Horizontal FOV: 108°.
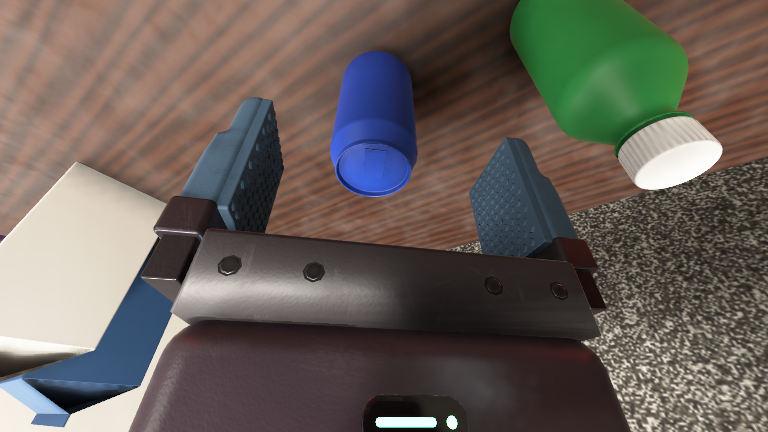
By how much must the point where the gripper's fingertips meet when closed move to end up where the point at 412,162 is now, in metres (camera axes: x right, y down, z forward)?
(0.017, -0.007, 0.057)

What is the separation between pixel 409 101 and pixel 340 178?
0.075 m

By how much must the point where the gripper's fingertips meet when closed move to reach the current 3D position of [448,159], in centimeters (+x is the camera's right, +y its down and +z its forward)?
(7.4, -3.7, 19.8)

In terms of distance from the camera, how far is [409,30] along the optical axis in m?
0.218

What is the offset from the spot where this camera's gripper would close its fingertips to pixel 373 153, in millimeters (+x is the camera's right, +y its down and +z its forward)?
(-8, -10, 44)

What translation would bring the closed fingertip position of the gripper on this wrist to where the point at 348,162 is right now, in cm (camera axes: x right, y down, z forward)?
(-2.4, -0.6, 5.2)

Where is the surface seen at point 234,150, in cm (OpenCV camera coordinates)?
(-4.7, -2.0, 8.7)

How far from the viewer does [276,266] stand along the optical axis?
0.062 m

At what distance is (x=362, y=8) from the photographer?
0.207 meters

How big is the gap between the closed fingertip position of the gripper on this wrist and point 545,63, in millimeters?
115

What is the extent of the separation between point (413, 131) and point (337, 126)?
50 millimetres

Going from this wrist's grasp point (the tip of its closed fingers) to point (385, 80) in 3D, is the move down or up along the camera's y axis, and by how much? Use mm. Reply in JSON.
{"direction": "up", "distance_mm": 66}

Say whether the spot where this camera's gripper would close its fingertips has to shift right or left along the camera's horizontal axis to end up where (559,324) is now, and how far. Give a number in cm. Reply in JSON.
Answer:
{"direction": "right", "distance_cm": 4.0}

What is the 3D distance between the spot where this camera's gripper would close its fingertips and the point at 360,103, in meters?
0.069

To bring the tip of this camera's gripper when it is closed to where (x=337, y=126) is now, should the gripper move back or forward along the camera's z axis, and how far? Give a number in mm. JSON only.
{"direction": "forward", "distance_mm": 54}

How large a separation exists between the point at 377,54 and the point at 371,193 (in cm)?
10.8

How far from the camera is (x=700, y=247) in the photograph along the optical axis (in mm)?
959

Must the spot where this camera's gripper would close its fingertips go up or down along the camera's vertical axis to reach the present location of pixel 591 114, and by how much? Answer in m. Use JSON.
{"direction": "up", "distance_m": 0.021}

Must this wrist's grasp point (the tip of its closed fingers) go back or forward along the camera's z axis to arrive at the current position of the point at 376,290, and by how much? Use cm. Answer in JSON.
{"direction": "back", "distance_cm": 6.5}

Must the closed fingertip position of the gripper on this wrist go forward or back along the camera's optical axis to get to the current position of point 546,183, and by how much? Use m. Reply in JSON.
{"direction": "back", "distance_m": 0.023}
